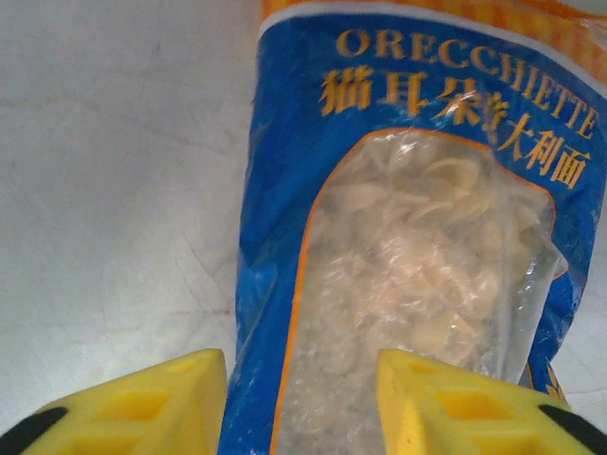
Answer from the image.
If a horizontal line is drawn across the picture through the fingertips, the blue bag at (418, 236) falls above it.
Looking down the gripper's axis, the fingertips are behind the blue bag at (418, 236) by 5.5 centimeters.
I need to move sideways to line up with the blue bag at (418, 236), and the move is 4.4 centimeters to the right.
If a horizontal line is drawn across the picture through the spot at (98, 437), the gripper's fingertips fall above it.
